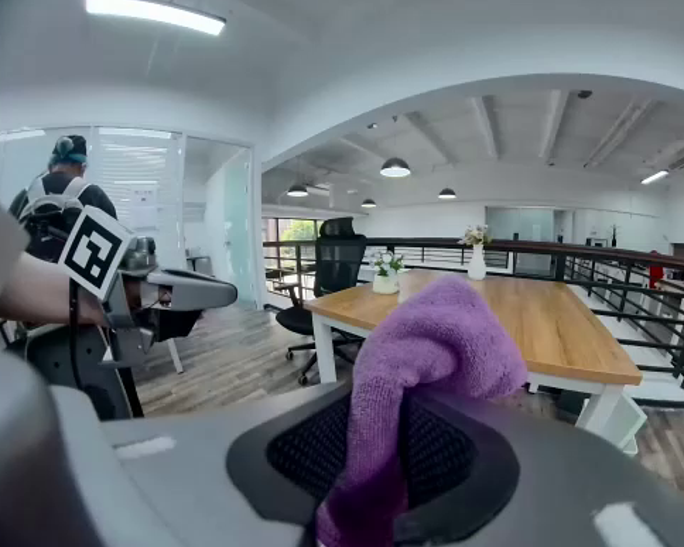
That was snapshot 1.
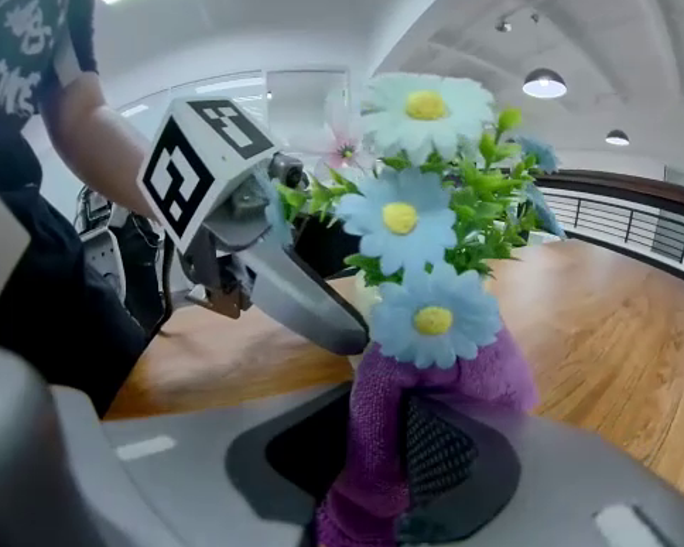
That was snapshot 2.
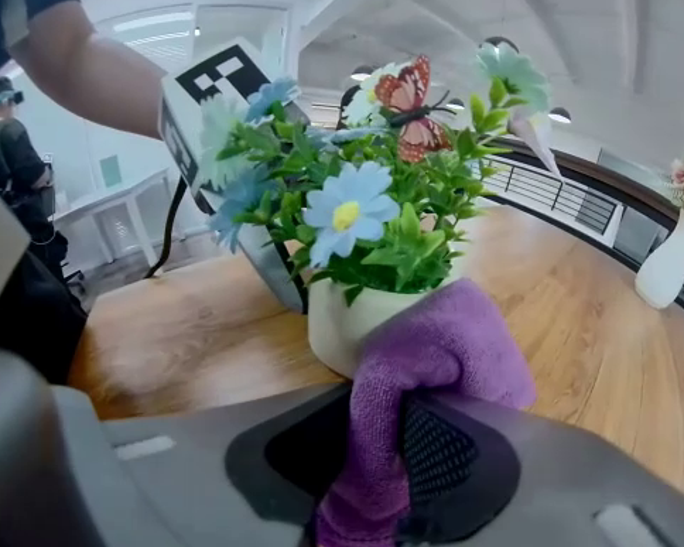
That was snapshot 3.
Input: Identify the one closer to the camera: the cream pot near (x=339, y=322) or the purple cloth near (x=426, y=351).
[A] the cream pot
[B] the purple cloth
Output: [B]
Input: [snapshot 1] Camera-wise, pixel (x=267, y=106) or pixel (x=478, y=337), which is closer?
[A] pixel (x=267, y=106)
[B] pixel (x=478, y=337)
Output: [B]
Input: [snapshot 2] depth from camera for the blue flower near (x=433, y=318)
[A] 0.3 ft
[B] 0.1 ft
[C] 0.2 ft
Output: [A]
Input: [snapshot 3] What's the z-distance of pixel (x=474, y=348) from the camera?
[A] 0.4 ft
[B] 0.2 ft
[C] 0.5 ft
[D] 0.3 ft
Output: [D]
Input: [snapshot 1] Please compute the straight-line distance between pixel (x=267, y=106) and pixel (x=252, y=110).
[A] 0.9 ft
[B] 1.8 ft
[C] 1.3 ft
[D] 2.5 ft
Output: [A]
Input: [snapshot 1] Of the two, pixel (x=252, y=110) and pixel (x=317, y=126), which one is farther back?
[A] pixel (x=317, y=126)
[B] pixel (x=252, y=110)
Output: [B]
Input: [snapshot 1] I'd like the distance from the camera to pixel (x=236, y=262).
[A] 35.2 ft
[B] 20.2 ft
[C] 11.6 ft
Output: [C]
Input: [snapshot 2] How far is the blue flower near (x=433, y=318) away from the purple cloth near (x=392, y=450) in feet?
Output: 0.2 ft
